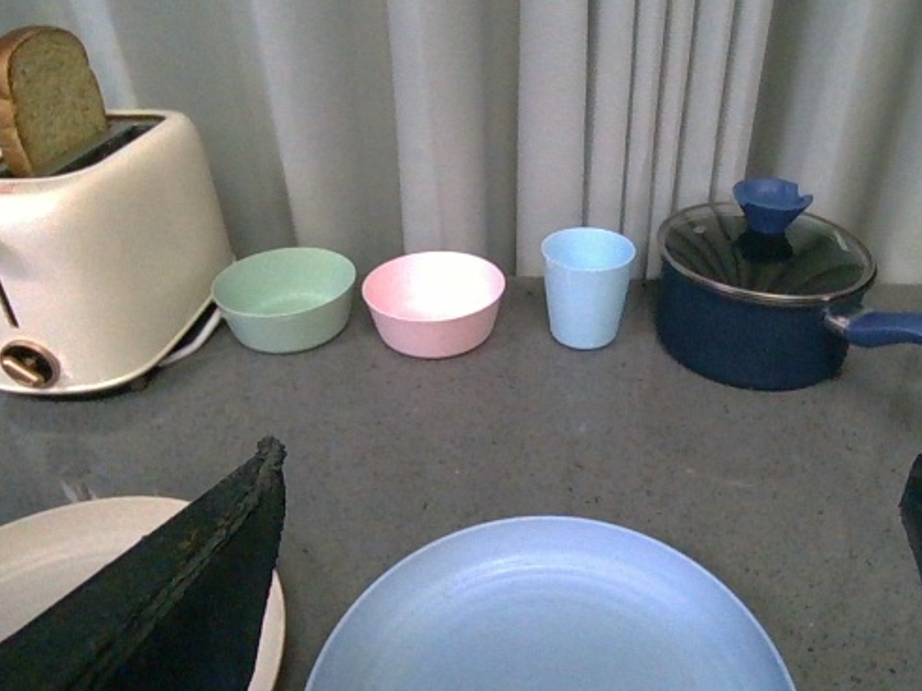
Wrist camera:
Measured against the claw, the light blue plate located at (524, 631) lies left.
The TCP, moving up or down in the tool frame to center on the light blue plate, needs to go 0.270 m down.
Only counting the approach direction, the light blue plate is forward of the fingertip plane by 0.175 m.
